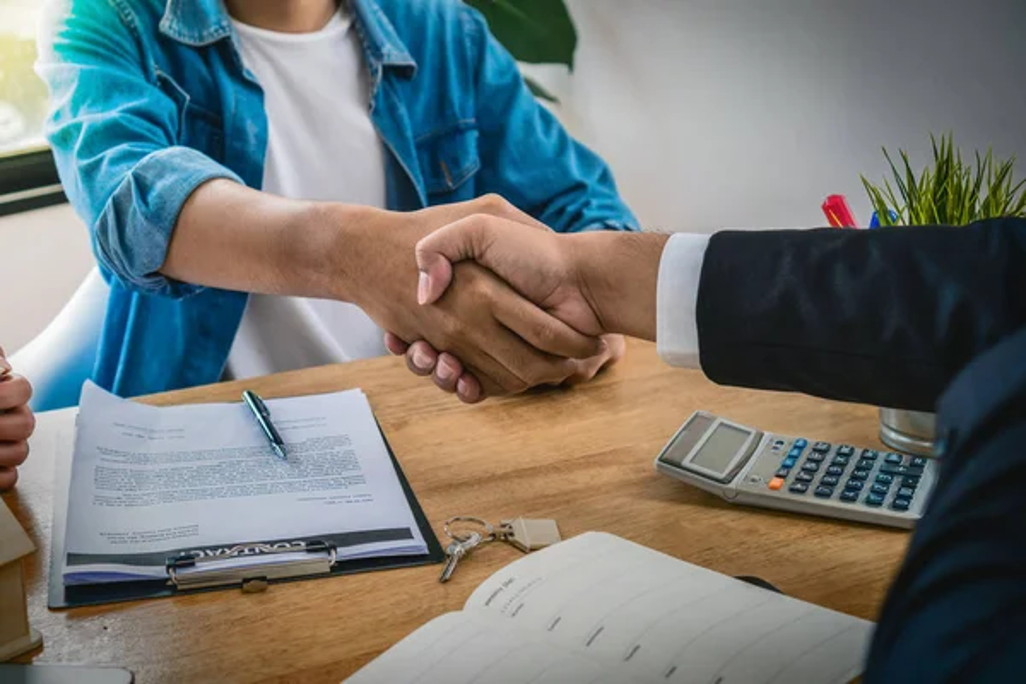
Whats the length of the black clipboard clip
Roughly is fine.

10 cm

how far away is the calculator from the camera in this shot
Roughly is fine.

105 cm

